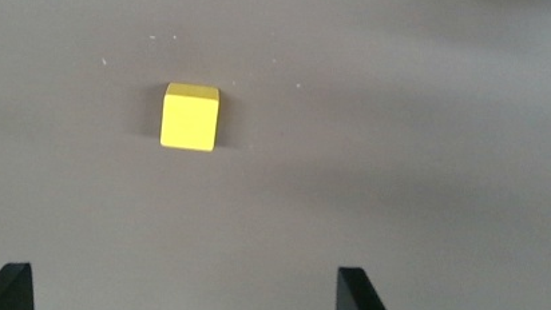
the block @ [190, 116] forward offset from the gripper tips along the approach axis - 31.8 cm.
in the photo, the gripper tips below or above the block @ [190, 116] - Below.
